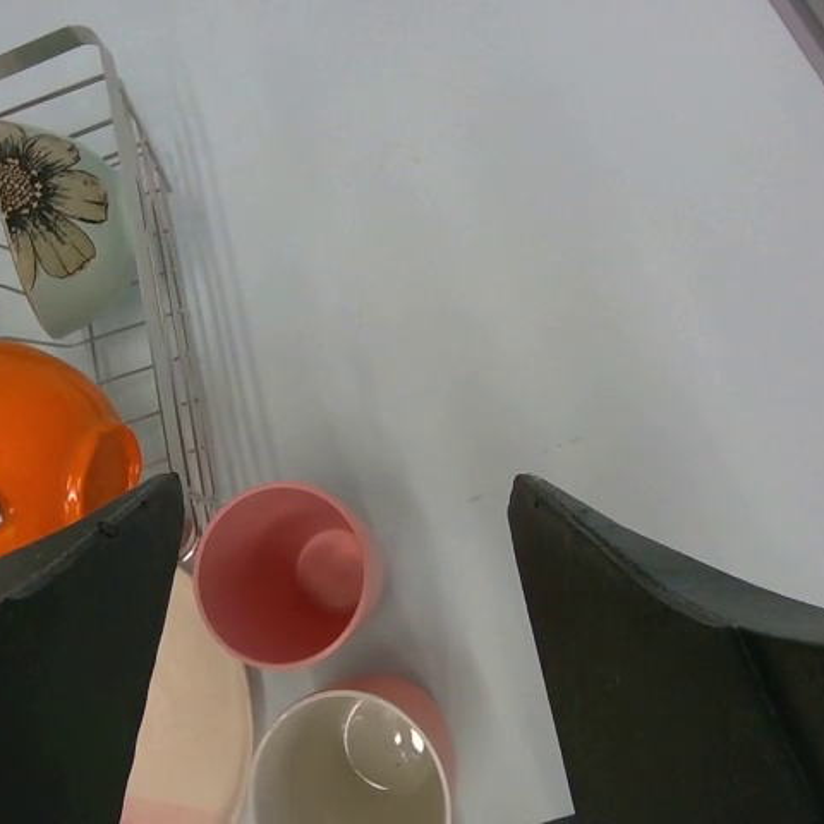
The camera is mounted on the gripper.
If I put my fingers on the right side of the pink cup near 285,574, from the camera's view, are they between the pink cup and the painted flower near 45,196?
no

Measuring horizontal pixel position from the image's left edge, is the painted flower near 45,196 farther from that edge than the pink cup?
no

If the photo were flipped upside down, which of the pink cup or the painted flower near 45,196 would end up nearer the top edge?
the pink cup

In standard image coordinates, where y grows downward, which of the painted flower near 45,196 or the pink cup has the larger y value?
the pink cup

